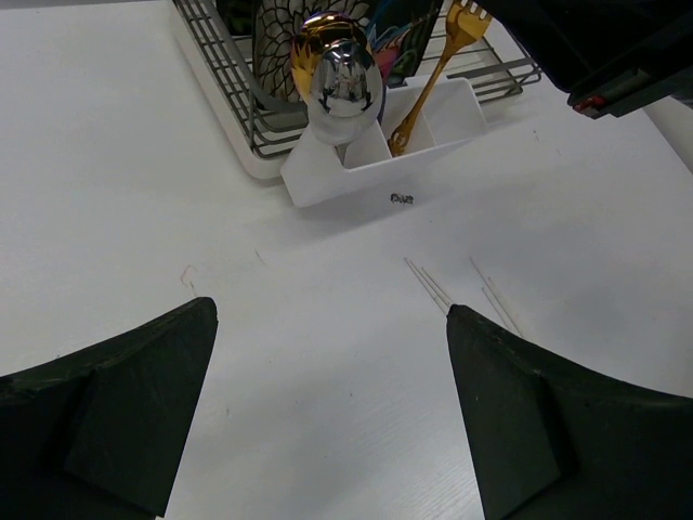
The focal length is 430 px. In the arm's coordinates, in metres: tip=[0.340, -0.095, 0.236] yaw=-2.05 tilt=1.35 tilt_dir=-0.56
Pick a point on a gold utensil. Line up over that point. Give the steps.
Gold utensil: pixel (468, 22)
Where the gripper would land: (249, 400)
Offset right in the picture: about 0.075 m
Offset up in the picture: about 0.177 m
Picture right, in the arm's axes = (cos(yaw), sin(yaw)) = (cos(-2.05), sin(-2.05)) = (-0.461, -0.887)
Picture up, in the arm's axes = (-sin(yaw), cos(yaw)) = (0.887, -0.461)
Move = offset right * picture right + offset up * picture up = 0.075 * (-0.461, -0.887) + 0.177 * (0.887, -0.461) = (0.122, -0.148) m
New position = tip + move = (0.340, -0.095) + (0.122, -0.148) = (0.462, -0.243) m
Length of the move = sqrt(0.122^2 + (-0.148)^2) = 0.192 m
Lined up before the move (within 0.02 m)? 0.192 >= 0.02, so no
